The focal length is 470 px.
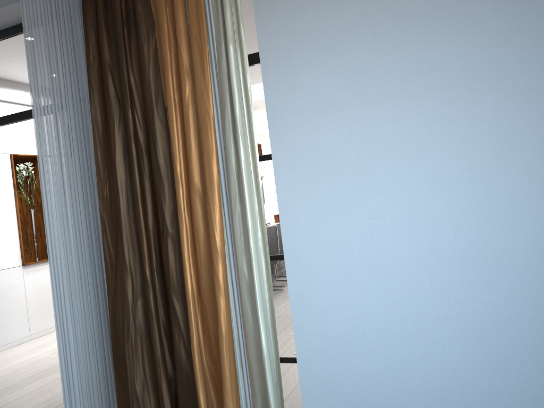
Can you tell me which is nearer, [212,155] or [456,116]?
[456,116]

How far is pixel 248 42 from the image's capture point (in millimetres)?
2428

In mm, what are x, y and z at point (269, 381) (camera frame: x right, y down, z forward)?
(-13, 818, 2027)

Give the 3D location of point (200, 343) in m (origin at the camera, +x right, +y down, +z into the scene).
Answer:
(-0.34, 0.71, 2.21)

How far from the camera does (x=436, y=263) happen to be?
191 centimetres

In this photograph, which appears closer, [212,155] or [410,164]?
[410,164]

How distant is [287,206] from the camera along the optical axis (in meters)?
2.14

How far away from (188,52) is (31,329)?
5.23 meters

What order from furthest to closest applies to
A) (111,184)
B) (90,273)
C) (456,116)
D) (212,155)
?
(90,273)
(111,184)
(212,155)
(456,116)

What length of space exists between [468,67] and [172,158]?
53.5 inches

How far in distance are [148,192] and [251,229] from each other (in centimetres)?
60

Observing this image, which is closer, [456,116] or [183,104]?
[456,116]

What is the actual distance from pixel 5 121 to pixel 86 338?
154 cm

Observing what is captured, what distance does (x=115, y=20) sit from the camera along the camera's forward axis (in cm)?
228

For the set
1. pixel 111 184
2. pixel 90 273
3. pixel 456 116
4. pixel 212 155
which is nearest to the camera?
pixel 456 116

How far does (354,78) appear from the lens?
2.01 metres

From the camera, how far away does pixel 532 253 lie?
1.78 m

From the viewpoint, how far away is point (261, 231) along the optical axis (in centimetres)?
213

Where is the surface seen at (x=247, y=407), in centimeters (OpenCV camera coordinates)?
(-11, 100, 217)

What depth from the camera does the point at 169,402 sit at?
7.20 ft

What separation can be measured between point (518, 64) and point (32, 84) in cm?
243

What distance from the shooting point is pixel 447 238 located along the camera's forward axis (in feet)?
6.20

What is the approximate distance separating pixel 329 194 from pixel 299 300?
0.50 m
